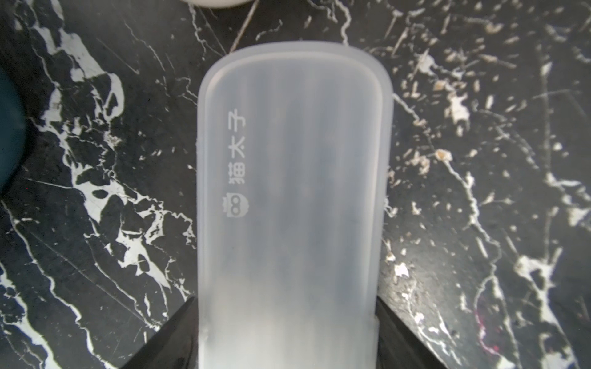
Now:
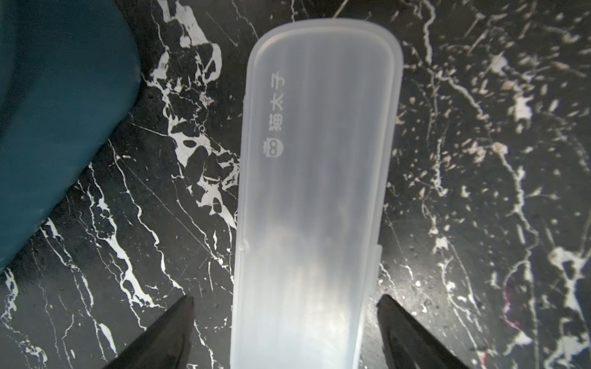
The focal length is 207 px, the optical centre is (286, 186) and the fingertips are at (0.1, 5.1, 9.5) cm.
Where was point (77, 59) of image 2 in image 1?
out of view
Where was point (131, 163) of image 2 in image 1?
[34, 226]
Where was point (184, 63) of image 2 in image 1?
[80, 100]
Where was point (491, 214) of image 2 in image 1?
[447, 230]
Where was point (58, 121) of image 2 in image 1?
out of view
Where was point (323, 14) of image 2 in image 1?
[230, 27]
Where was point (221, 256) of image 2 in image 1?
[157, 323]
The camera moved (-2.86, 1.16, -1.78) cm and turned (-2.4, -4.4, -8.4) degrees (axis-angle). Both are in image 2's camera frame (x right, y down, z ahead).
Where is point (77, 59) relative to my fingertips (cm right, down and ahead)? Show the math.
Same point in image 1: out of view, so can't triangulate
Depth by eye ≈ 9.3 cm
Right of the camera ≈ -9.4 cm
Down from the camera ≈ -5.3 cm
From the fingertips = (right, down, depth) − fingertips = (-9.4, -5.3, 9.3) − (0.1, 5.1, 9.5) = (-9.5, -10.4, -0.2) cm
Would closing now pinch that exact spot? no
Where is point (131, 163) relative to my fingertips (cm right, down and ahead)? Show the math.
Same point in image 1: (34, 226)
Lens distortion: small
Corrected for the turn = (34, 226) rotated by (2.4, 4.4, 8.4) degrees = (69, 181)
Shift in x = 69 − 131 = -62 px
Pixels from centre = 69 − 286 = -217 px
Depth = (focal length × move right − pixels from centre × move ahead) ÷ shift = (207 × (-2.86) − (-217) × (-1.78)) ÷ (-62) = (-592.02 − 386.26) ÷ (-62) = -978.28 ÷ (-62) = 15.8 cm
Right of the camera ≈ -11.8 cm
Down from the camera ≈ -1.6 cm
From the fingertips = (right, down, depth) − fingertips = (-11.8, -1.6, 15.8) − (0.1, 5.1, 9.5) = (-11.9, -6.7, 6.3) cm
Would closing now pinch that exact spot? no
